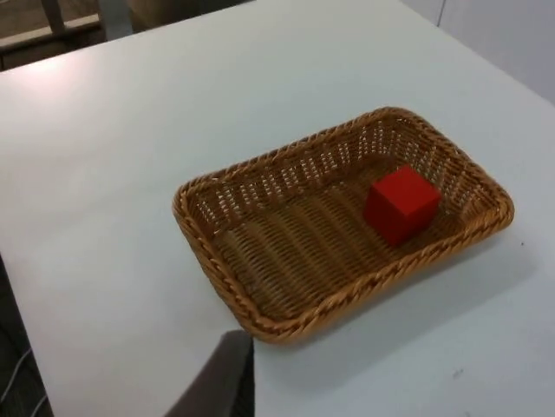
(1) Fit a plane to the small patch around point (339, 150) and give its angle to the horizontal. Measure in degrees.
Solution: 75 deg
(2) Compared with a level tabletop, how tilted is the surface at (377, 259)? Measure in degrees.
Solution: 2 deg
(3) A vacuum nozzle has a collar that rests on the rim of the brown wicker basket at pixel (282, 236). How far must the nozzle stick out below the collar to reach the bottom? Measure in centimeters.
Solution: 5.3 cm
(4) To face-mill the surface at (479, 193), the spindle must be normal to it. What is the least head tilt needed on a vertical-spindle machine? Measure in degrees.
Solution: 71 deg
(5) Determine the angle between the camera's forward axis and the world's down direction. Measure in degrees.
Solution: 42 deg
